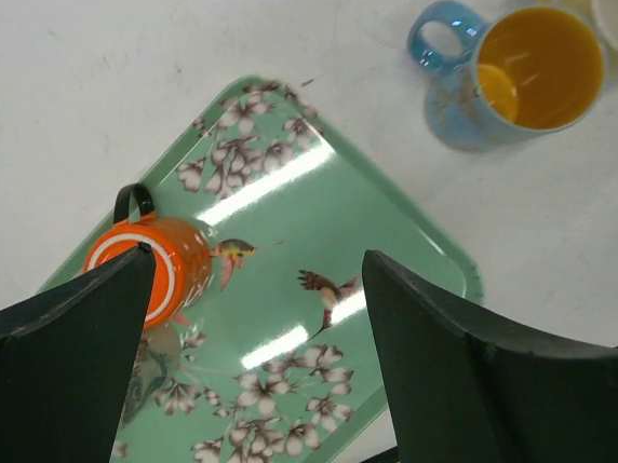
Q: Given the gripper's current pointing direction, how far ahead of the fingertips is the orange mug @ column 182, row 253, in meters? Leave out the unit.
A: 0.10
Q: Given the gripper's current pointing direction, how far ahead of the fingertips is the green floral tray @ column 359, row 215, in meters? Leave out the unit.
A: 0.16
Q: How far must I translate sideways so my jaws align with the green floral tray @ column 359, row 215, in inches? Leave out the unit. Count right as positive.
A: 3
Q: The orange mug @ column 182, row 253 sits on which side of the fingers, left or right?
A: left
